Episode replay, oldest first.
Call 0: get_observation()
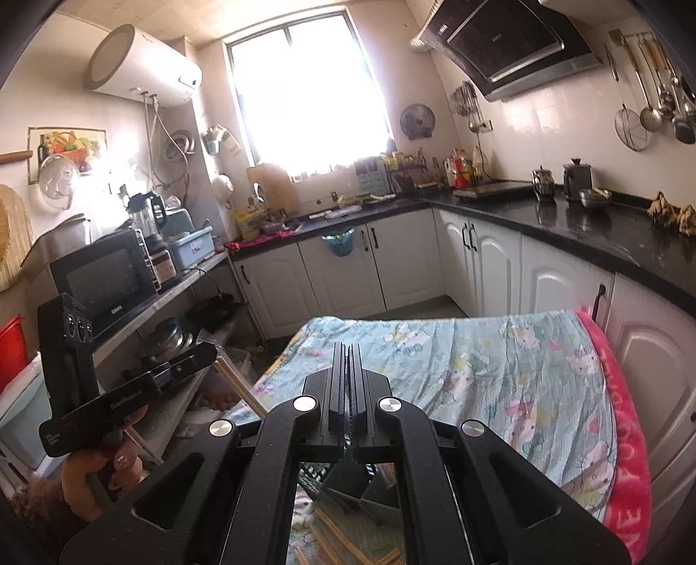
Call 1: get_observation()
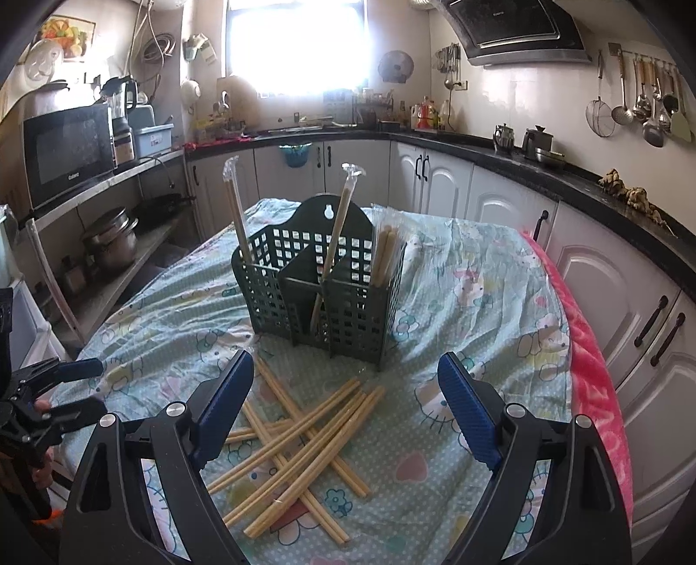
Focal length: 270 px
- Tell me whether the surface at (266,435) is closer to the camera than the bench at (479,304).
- yes
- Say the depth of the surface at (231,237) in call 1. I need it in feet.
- 1.9 feet
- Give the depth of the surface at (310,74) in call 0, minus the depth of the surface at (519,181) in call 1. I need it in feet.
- 3.5 feet
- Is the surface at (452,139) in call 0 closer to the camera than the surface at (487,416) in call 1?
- no
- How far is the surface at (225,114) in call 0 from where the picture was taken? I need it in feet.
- 5.5 feet
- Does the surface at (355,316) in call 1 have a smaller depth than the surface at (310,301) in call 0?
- yes
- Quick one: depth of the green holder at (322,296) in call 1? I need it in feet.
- 0.8 feet
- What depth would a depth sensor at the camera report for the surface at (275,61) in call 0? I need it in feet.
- 5.3 feet
